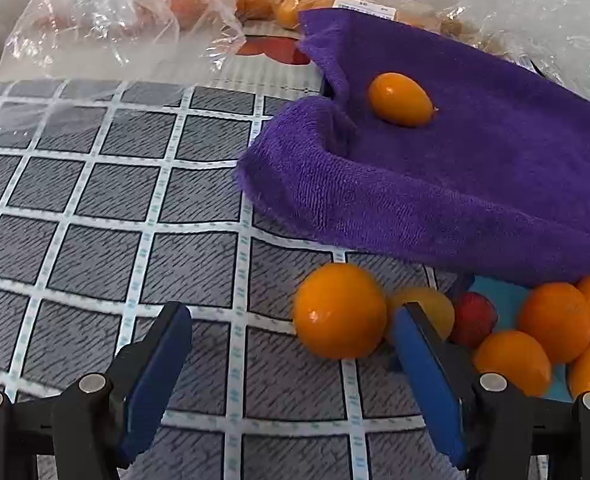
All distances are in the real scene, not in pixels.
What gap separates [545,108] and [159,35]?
0.328m

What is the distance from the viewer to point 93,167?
166 mm

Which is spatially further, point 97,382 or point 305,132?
point 305,132

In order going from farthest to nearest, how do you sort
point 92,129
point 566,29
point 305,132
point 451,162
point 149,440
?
point 566,29 → point 451,162 → point 92,129 → point 305,132 → point 149,440

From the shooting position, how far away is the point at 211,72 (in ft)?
0.666

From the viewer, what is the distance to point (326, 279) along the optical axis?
124 mm

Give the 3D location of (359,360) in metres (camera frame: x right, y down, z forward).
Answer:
(0.024, 0.045, 0.133)

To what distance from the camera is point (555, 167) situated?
0.752 feet

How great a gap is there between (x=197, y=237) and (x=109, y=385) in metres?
0.087

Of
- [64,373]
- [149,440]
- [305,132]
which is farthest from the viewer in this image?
[305,132]

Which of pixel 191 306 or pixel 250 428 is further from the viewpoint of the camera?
pixel 191 306

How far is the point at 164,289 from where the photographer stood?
13.6 centimetres

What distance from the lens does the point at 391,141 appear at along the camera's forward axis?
0.208 m

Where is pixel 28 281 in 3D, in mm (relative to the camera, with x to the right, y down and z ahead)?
(-110, 19, 126)

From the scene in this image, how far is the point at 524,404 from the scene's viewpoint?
6.4 cm

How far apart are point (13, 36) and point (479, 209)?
0.297 metres

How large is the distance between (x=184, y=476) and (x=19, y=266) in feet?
0.355

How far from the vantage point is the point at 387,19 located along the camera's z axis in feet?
0.858

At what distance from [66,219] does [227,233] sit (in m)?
0.076

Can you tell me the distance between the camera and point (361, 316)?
0.119 meters

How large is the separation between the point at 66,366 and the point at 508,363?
15.9cm

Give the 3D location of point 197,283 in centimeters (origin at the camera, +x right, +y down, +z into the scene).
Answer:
(-3.7, 1.7, 13.9)

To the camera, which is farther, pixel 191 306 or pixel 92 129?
pixel 92 129
